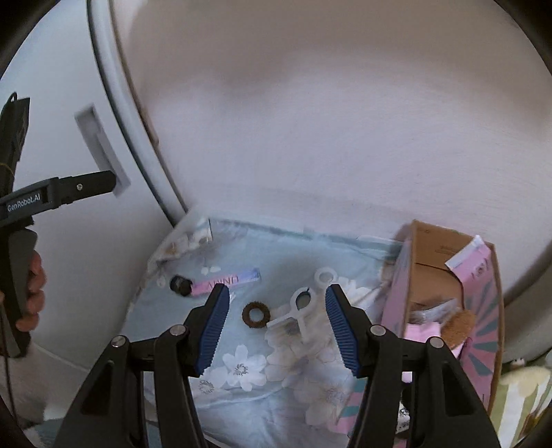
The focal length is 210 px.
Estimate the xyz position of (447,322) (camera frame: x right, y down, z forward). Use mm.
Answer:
(271, 144, 232)

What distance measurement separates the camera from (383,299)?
1.022ft

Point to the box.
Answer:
(483, 310)

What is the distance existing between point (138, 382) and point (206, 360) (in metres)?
0.03

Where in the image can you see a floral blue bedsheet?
(262,386)

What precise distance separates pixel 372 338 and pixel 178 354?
7.2 cm

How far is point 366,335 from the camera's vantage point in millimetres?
72

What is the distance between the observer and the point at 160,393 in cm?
4.1

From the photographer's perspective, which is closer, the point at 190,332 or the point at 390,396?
the point at 390,396

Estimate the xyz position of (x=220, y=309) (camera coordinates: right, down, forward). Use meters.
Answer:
(-0.027, 0.038, 0.097)

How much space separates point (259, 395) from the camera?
0.783ft

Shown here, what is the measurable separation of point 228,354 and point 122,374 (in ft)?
0.92

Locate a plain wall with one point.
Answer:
(311, 120)

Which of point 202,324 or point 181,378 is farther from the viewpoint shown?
point 202,324

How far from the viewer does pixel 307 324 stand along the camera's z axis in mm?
307

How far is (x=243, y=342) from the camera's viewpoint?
0.30 m

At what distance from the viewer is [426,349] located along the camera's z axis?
0.190ft

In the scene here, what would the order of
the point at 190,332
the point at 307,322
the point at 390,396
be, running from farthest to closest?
the point at 307,322 > the point at 190,332 > the point at 390,396

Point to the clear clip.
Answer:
[304, 307]

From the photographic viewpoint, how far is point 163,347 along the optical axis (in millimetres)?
61

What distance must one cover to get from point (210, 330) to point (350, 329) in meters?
0.06
